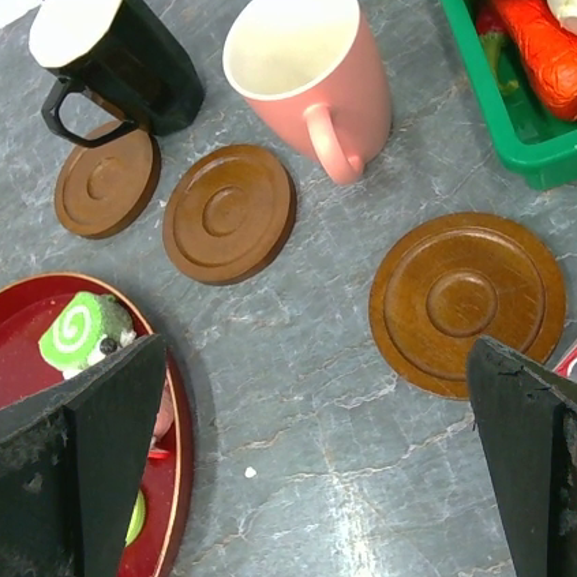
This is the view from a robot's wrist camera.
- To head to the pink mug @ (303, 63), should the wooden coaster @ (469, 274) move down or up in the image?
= up
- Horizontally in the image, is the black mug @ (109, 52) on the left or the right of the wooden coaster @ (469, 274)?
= left
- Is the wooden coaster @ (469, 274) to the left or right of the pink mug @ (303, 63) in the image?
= right
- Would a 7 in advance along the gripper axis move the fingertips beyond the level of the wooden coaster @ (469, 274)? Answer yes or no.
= Yes
